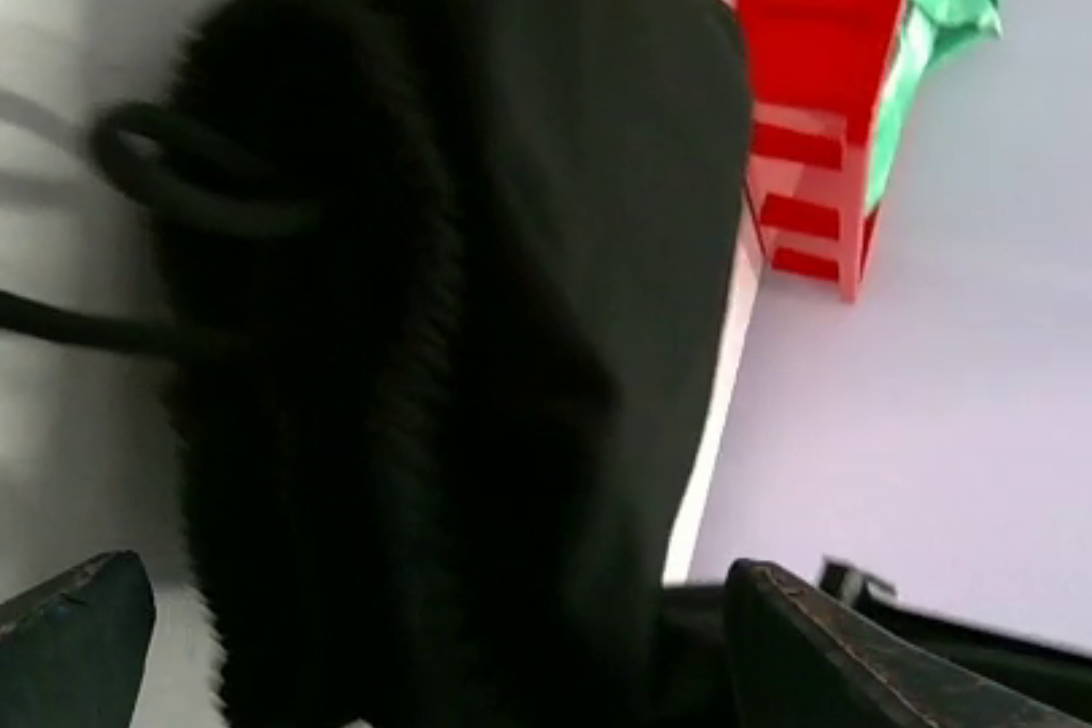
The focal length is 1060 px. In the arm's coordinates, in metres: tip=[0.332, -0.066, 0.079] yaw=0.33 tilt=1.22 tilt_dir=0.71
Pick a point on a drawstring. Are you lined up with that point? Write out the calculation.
Drawstring: at (265, 217)
Where the gripper would land if lowered vertically: (344, 560)
Error right in the picture ≈ 0.008 m (measured in the arm's xy plane; from this camera angle, the point appears left of the landing spot)
Error up in the picture ≈ 0.047 m
Picture right, in the arm's axes = (cos(yaw), sin(yaw)) = (cos(0.33), sin(0.33)) = (0.946, 0.324)
Picture up, in the arm's axes = (-sin(yaw), cos(yaw)) = (-0.324, 0.946)
Move = error right × picture right + error up × picture up = 0.008 × (0.946, 0.324) + 0.047 × (-0.324, 0.946) = (-0.008, 0.047) m
Target = tip + move = (0.332, -0.066) + (-0.008, 0.047) = (0.324, -0.019) m
Length of the move = √((-0.008)² + 0.047²) = 0.048 m
Lined up (within 0.02 m)? 0.048 ≥ 0.02, so no
